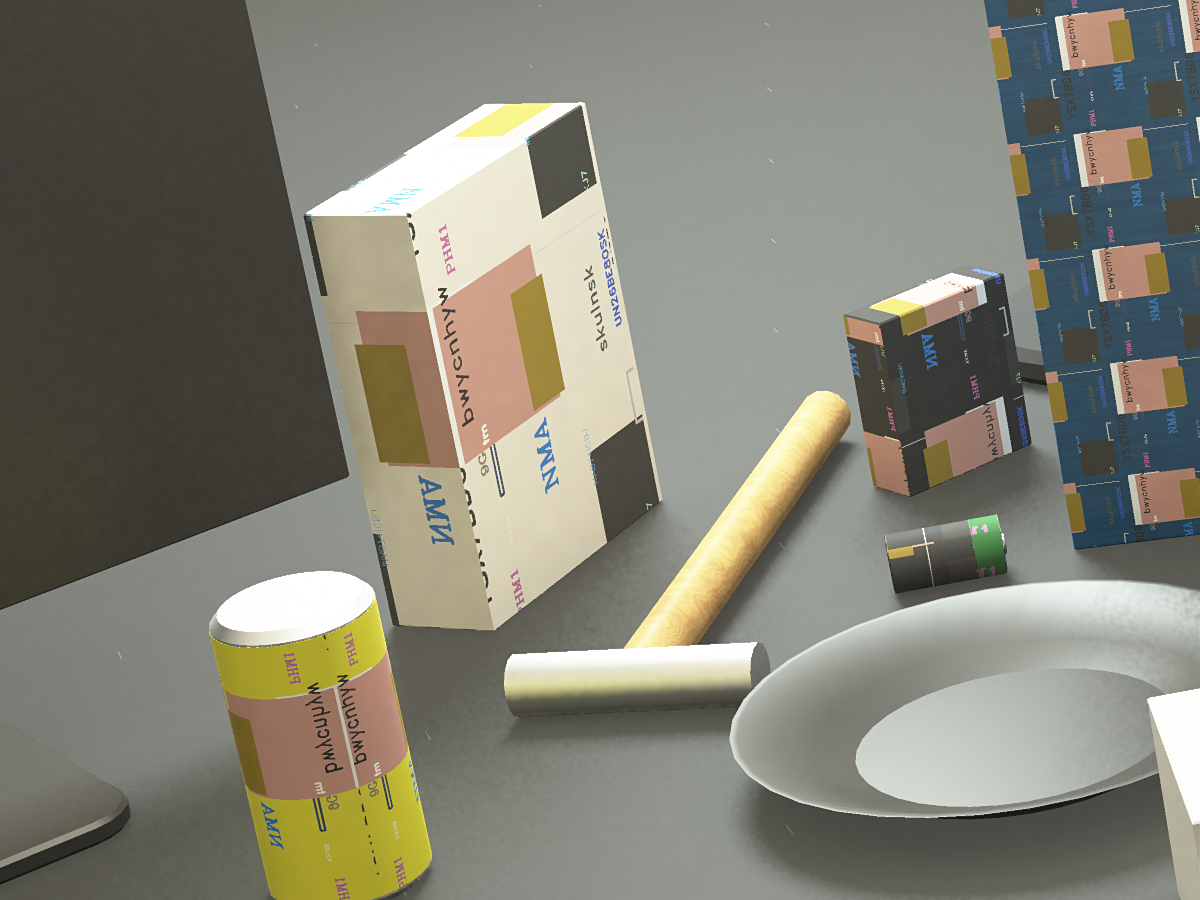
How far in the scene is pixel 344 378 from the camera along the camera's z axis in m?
2.068

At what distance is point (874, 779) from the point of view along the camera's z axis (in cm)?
184.3

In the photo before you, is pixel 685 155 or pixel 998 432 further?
pixel 685 155

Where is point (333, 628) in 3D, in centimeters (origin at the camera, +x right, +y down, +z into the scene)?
(-10.2, 6.9, 178.9)

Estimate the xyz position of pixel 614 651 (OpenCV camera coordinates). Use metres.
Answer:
(0.006, 0.085, 1.960)

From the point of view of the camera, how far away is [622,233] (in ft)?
8.573

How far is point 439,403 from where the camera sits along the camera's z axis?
6.710 ft

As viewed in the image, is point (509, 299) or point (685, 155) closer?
point (509, 299)

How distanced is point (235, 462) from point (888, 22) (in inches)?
39.55

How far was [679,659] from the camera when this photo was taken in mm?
1943

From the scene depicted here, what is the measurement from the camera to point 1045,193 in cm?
198.4

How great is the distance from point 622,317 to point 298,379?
19.3 cm

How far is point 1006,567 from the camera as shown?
202.1 centimetres

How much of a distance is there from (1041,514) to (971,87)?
712 mm

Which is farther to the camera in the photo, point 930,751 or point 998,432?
point 998,432

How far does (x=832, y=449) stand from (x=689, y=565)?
0.178 metres

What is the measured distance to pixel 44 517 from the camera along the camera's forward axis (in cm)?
198.4
